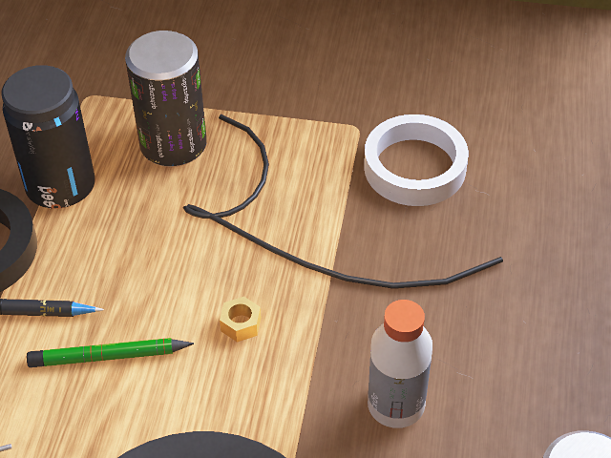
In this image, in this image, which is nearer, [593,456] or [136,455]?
[593,456]

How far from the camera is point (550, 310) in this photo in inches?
41.34

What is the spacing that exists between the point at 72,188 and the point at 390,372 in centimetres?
37.1

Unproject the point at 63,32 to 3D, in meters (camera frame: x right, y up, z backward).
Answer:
(-0.261, 0.212, -1.293)

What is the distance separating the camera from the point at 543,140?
1183 millimetres

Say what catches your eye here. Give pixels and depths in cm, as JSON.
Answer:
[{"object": "bottle", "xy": [399, 365], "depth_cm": 90.9}, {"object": "marker", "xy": [44, 307], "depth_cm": 103.8}]

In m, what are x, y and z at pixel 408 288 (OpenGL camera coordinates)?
(0.091, -0.053, -1.067)

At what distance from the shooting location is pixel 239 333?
1.020 metres

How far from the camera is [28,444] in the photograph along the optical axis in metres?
0.967

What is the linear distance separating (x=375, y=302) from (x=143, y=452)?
0.248 metres

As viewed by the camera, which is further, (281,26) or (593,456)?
(281,26)

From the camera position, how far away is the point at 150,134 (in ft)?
3.698

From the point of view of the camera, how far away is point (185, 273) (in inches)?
42.42

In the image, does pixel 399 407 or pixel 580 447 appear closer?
pixel 580 447

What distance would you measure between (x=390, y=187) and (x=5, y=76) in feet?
1.413

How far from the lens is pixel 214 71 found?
125.2 centimetres

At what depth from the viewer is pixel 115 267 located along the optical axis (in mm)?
1082

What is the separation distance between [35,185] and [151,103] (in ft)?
0.429
